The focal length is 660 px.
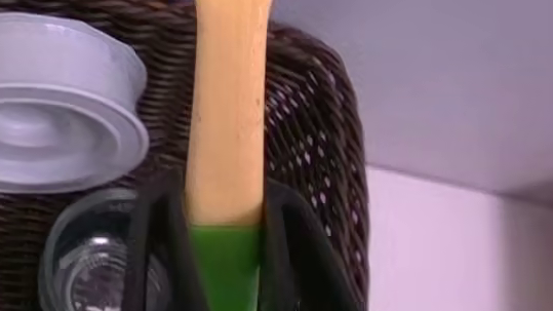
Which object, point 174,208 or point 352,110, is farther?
point 352,110

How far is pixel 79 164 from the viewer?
0.312 meters

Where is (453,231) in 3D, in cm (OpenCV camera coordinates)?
(11.6, 5.2, 46.4)

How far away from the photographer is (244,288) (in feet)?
0.409

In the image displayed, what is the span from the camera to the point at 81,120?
282 millimetres

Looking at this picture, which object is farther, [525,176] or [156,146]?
[525,176]

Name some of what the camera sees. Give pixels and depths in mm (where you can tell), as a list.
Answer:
- small glass cup (92,287)
- fork (230,46): 120 mm
- white round container (23,119): 280 mm

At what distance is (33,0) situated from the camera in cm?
27.9

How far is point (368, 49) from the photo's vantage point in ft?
1.121

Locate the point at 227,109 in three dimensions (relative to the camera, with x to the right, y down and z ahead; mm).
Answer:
(-9, -8, 121)

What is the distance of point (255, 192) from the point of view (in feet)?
0.409

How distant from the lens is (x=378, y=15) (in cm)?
32.0

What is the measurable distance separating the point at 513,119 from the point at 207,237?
1.038 ft

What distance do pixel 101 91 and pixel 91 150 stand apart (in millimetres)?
49

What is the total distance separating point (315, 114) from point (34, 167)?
137 mm

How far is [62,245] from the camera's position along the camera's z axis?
0.299m

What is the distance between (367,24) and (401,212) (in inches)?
6.51
